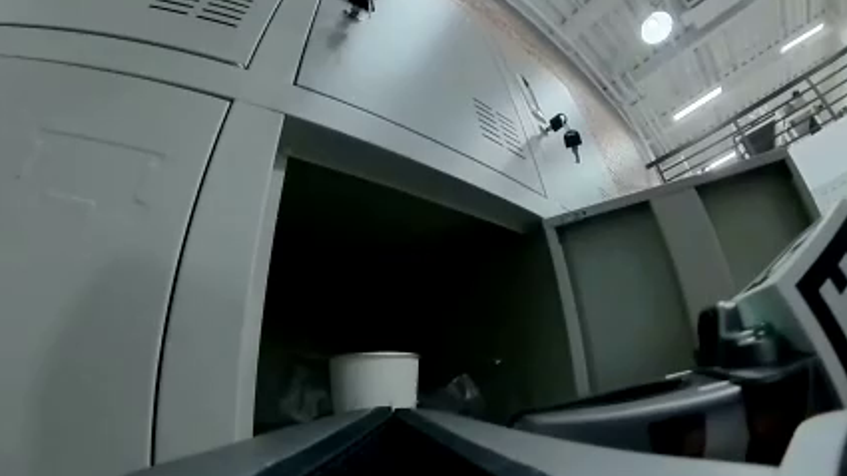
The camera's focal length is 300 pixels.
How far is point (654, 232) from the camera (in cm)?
20.7
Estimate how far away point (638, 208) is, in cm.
22.0
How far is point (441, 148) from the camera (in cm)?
22.4
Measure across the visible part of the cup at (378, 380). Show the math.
True span ~ 6.4 cm
Opposite edges: (332, 384), (417, 377)
Apparent span = sqrt((417 - 332)**2 + (384 - 377)**2) = 85 px
